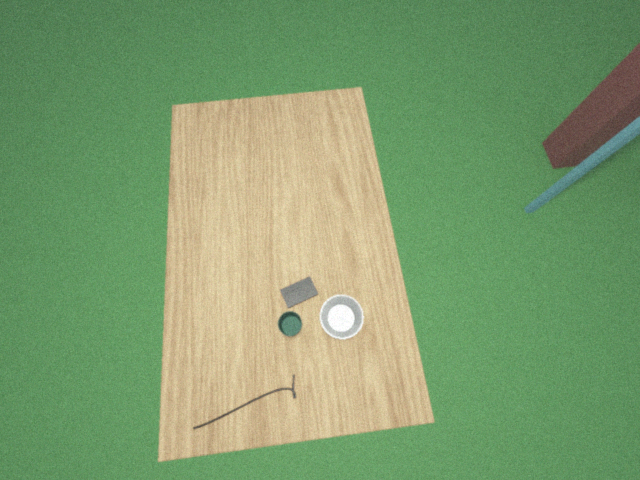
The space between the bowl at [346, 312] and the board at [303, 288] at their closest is 3.8 cm.
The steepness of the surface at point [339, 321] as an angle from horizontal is 0°.
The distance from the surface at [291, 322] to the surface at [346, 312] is 13.9 cm.
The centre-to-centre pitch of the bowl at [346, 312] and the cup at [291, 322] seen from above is 12.5 cm.
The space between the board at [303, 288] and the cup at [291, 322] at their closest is 1.6 cm.
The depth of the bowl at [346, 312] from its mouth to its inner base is 2.9 cm.
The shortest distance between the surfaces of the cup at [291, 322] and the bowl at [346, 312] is 4.4 cm.
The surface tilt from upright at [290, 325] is 90°.
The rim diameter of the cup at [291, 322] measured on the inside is 5.4 cm.
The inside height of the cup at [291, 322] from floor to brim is 4.6 cm.
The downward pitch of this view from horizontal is 69°.
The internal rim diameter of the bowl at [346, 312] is 10.1 cm.
